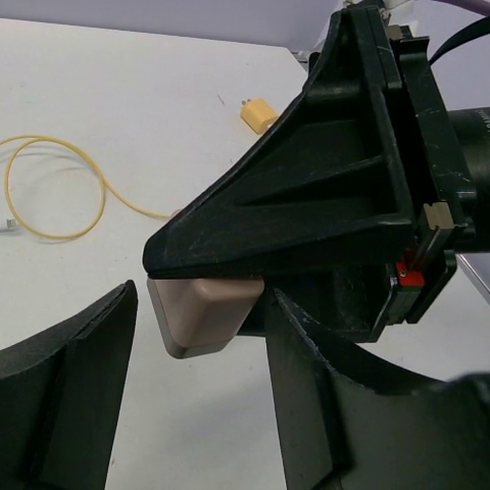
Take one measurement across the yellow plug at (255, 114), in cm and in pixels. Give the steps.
Physical size ≈ 4.4 cm
Edge pixels: (247, 123), (267, 103)
Apparent size = √((267 - 247)² + (123 - 103)²) = 28 px
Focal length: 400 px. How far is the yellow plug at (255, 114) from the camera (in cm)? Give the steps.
Distance = focal length · physical size / apparent size = 400 · 4.4 / 28 = 62.9 cm
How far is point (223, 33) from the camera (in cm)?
72.3
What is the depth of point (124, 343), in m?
0.131
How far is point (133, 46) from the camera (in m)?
0.621
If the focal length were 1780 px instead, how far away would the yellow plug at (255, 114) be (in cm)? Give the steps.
Distance = focal length · physical size / apparent size = 1780 · 4.4 / 28 = 279.7 cm
